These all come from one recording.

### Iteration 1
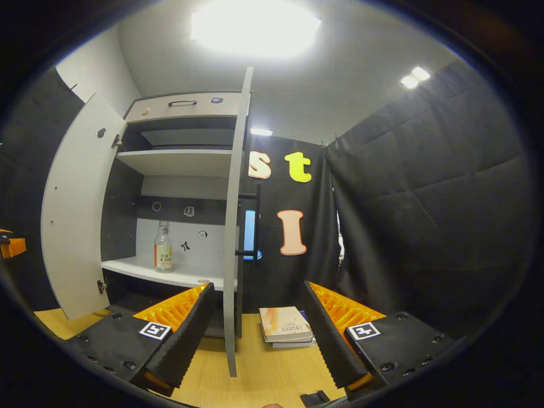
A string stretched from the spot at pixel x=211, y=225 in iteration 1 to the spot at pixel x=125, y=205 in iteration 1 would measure 0.401 metres.

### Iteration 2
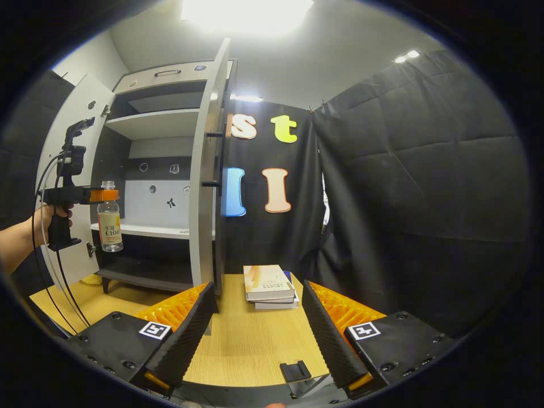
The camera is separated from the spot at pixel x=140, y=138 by 0.649 metres.
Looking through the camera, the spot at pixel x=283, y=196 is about 1.108 metres away.
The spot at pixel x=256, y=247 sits 1.052 metres from the camera.
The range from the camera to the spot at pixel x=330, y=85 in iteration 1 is 1.479 metres.
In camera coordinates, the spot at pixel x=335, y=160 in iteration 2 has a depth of 1.034 metres.

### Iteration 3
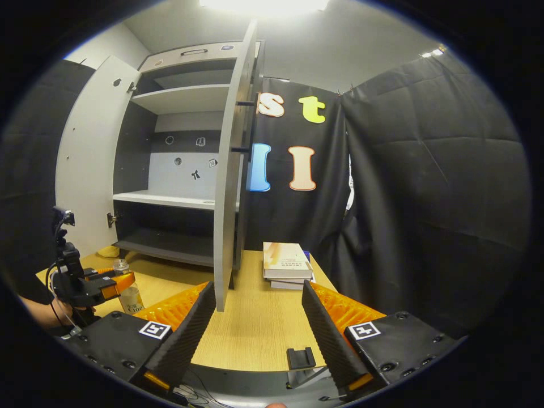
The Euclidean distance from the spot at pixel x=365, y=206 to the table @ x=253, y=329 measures 0.873 metres.
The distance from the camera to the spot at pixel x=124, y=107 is 0.396 metres.
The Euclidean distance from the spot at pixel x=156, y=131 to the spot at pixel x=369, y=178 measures 1.163 metres.
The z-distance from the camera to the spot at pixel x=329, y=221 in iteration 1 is 1.139 metres.
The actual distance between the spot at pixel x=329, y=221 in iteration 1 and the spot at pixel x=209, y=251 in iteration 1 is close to 0.777 metres.
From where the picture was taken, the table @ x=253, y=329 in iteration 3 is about 0.386 metres away.
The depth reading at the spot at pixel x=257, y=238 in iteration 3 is 1.066 metres.
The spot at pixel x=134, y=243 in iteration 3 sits 0.519 metres from the camera.
